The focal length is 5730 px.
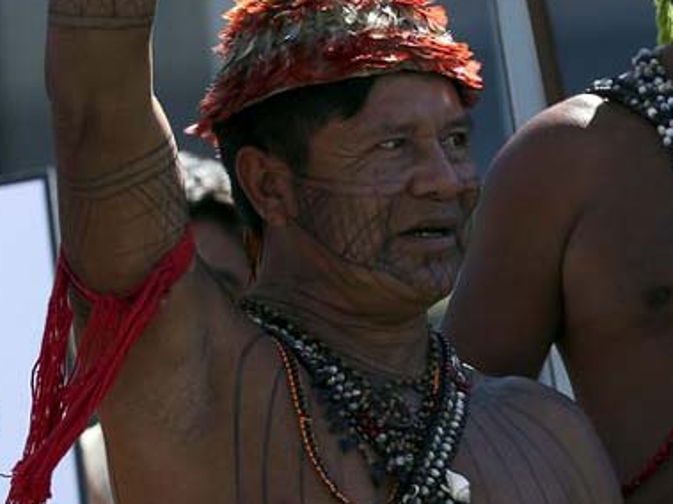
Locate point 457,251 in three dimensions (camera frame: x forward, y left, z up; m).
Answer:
(8.13, -0.17, 0.00)

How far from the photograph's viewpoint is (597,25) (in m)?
23.0

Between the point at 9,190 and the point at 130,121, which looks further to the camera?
the point at 9,190

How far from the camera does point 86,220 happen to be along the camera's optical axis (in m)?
7.38

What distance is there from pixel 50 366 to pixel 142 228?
33cm

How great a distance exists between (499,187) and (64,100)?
71.2 inches

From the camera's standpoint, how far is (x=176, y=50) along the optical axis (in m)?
23.6

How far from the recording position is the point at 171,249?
7.50 meters

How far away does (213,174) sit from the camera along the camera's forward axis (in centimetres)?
1315

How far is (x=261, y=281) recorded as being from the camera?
834 centimetres

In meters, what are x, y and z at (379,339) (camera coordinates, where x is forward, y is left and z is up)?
(8.18, -0.06, -0.13)

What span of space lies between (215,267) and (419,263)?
4630mm

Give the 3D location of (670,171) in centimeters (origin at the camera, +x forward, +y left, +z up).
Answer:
(890, -52, 13)

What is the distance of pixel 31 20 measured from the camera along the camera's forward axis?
24.2 metres

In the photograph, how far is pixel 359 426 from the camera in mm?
7910

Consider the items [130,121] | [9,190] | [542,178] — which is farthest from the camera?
[9,190]

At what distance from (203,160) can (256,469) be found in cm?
601

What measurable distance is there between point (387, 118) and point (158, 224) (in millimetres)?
728

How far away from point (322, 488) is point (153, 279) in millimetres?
472

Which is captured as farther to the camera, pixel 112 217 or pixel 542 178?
pixel 542 178

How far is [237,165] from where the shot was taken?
829 centimetres

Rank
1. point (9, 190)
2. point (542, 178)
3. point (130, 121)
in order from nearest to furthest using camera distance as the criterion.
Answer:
1. point (130, 121)
2. point (542, 178)
3. point (9, 190)
